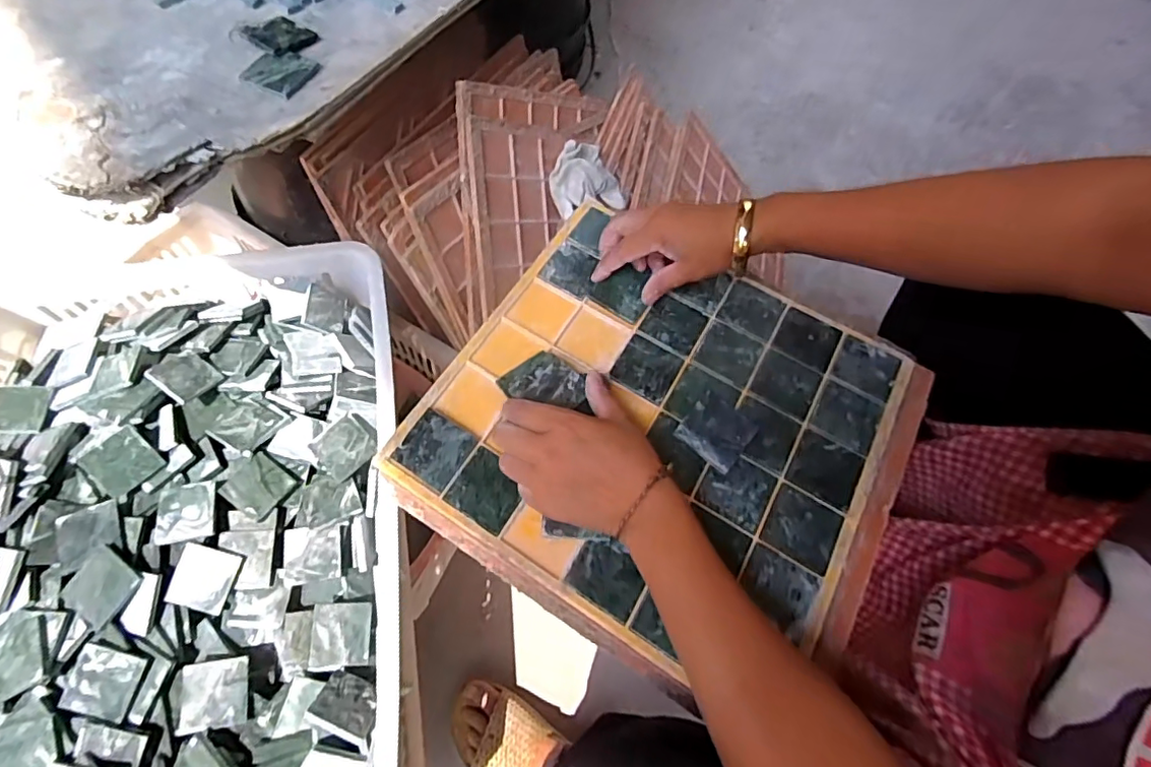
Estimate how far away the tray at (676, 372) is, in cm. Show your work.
Opposite edges: (421, 402), (852, 634)
Actual span ≈ 38.8 cm
Apparent span = √((852 − 421)² + (634 − 402)²) = 489 px
Focal length ≈ 570 px
Depth = focal length × actual span ÷ apparent span = 570 × 38.8 ÷ 489 = 45.2 cm
